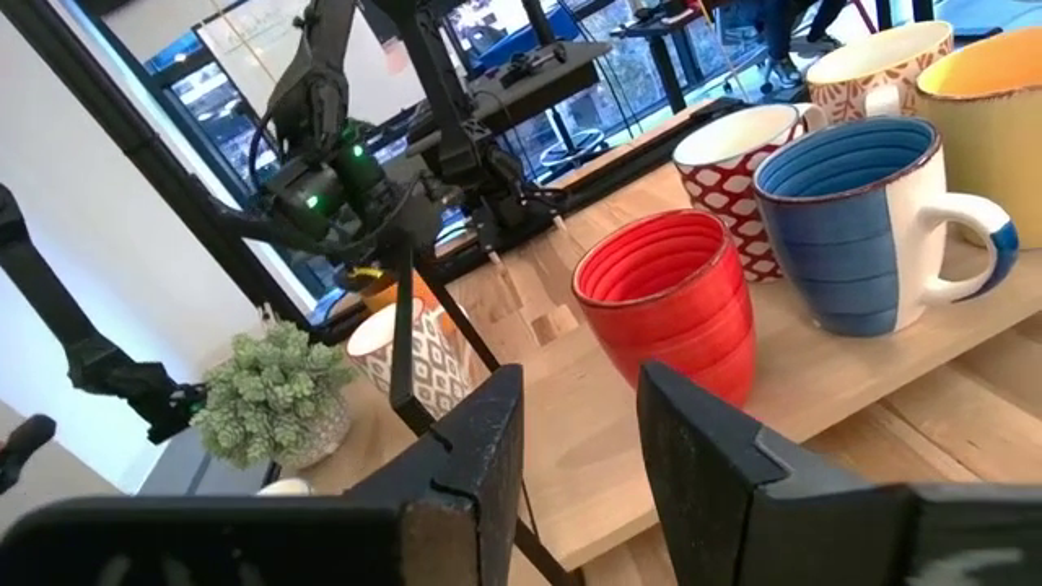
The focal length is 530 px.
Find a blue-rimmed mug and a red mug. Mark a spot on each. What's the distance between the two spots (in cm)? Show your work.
Blue-rimmed mug: pixel (858, 205), depth ~ 24.5 cm
Red mug: pixel (668, 244), depth ~ 31.6 cm
Gap in the image plane ~ 7.1 cm
Depth gap = 31.6 - 24.5 = 7.1 cm
Distance = sqrt(gap in the image plane**2 + depth gap**2) = sqrt(7.1**2 + 7.1**2) = 10.0 cm
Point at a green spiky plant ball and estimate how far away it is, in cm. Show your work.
Pixel: (272, 389)
Edge pixels: (223, 363), (314, 432)
Apparent span = sqrt((314 - 223)**2 + (432 - 363)**2) = 114 px
Real span ~ 10.7 cm
Depth = focal length * real span / apparent span = 530 * 10.7 / 114 = 49.7 cm
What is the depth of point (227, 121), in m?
3.238
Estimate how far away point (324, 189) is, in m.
0.542
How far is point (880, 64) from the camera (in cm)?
34.2
